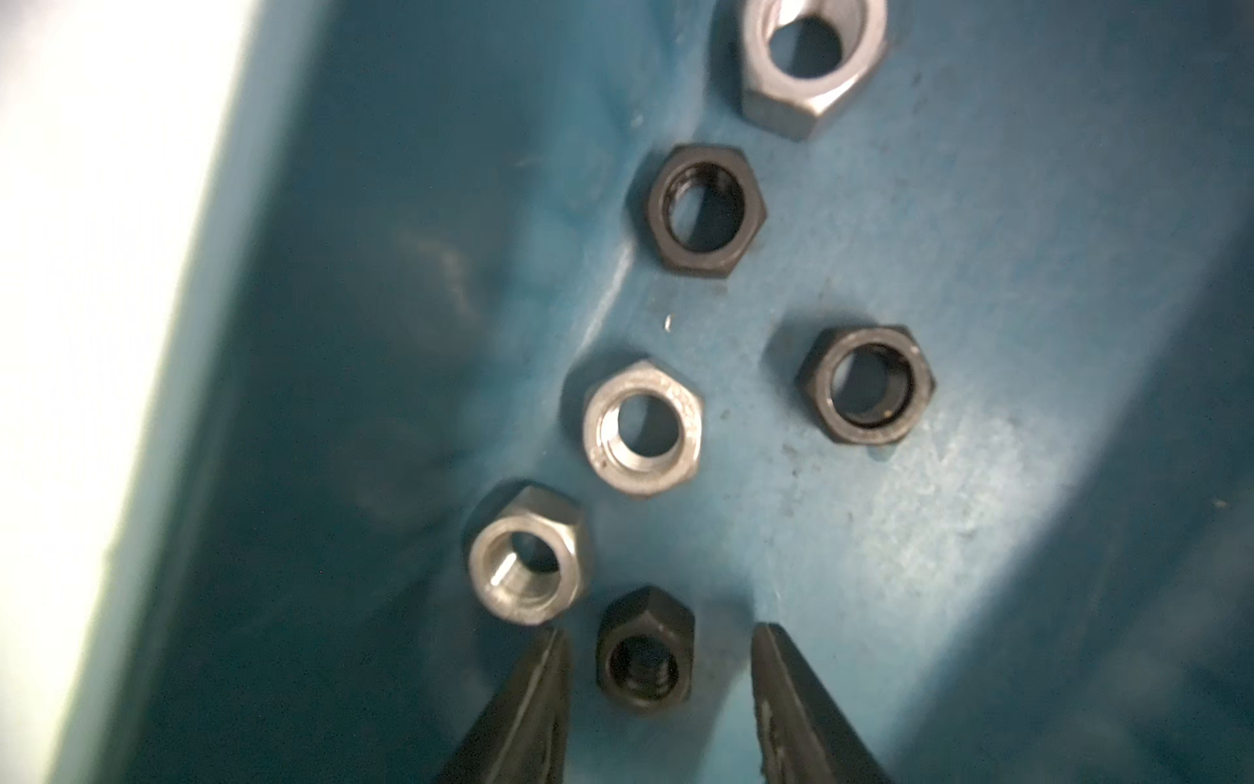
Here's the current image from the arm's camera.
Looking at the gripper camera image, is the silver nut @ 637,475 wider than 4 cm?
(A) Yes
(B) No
B
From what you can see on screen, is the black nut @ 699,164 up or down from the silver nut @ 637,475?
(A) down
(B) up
B
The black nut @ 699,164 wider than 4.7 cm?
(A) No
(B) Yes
A
